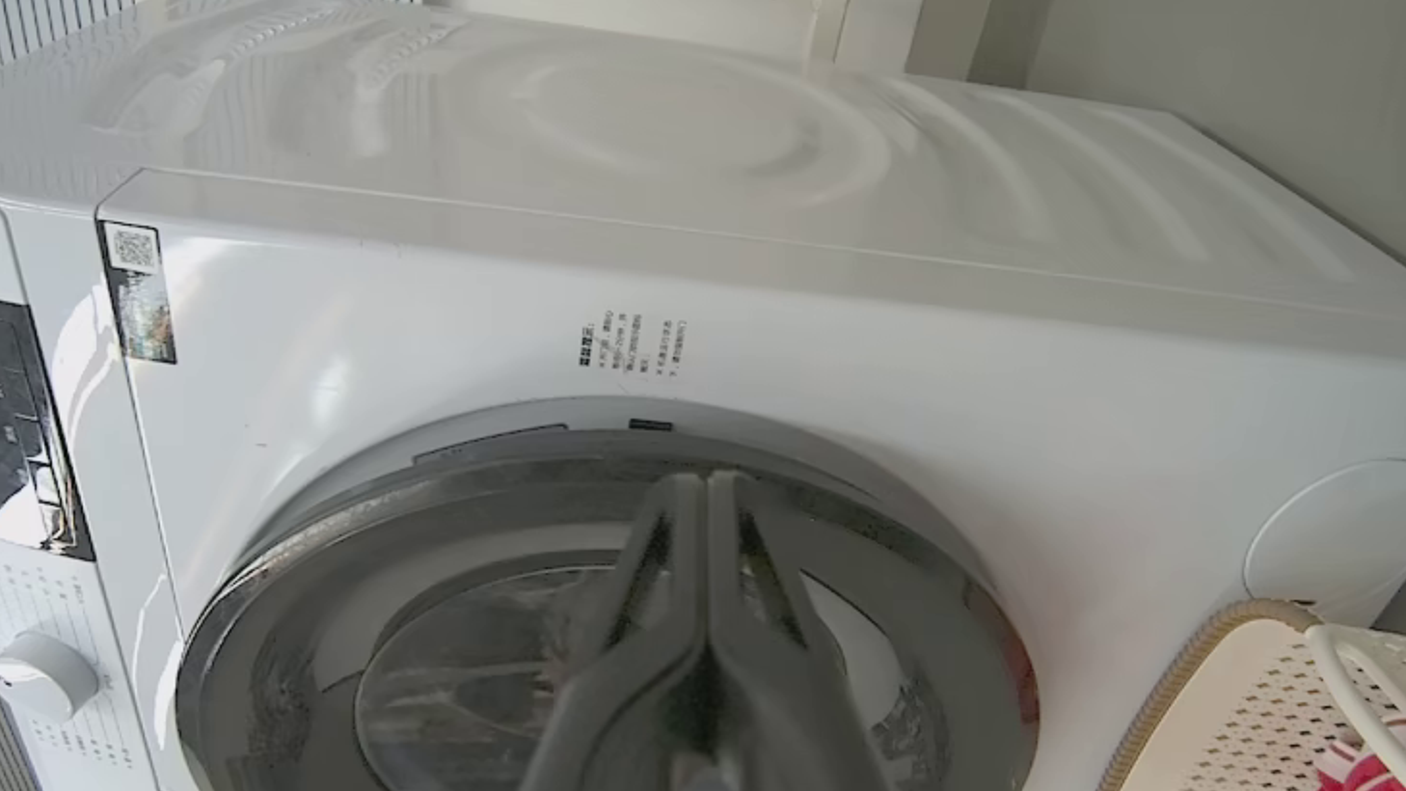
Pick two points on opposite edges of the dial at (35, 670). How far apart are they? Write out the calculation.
True size ~ 5.7 cm
Endpoints: (8, 643), (76, 712)
Size in pixels = sqrt((76 - 8)**2 + (712 - 643)**2) = 97 px
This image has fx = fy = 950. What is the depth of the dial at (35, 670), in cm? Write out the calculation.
Depth = focal length * true size / size in pixels = 950 * 5.7 / 97 = 55.8 cm
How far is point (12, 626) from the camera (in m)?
0.561
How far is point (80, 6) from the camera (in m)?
1.384
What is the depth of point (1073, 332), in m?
0.454
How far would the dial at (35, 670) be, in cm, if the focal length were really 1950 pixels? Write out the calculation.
Depth = focal length * true size / size in pixels = 1950 * 5.7 / 97 = 114.6 cm
